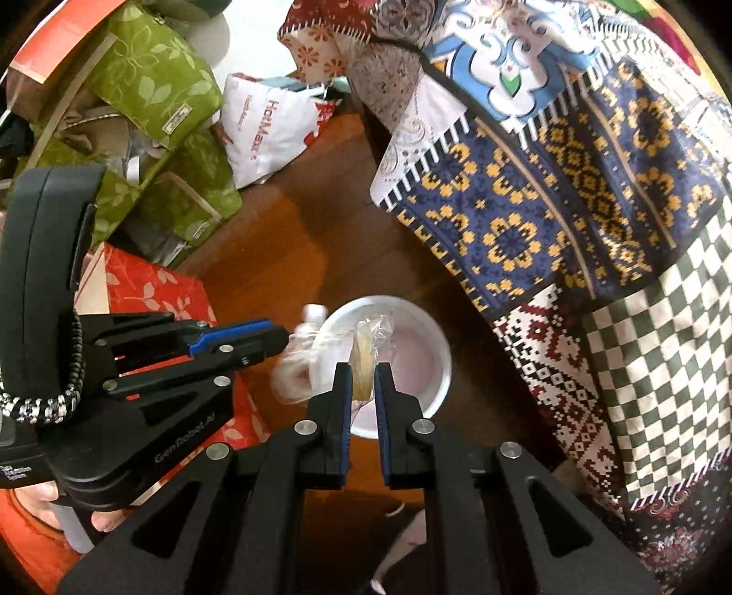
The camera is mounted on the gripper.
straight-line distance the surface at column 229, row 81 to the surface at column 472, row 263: 0.713 m.
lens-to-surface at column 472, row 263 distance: 0.199 m.
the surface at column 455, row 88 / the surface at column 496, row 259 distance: 0.124 m.
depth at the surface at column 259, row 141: 0.609 m.
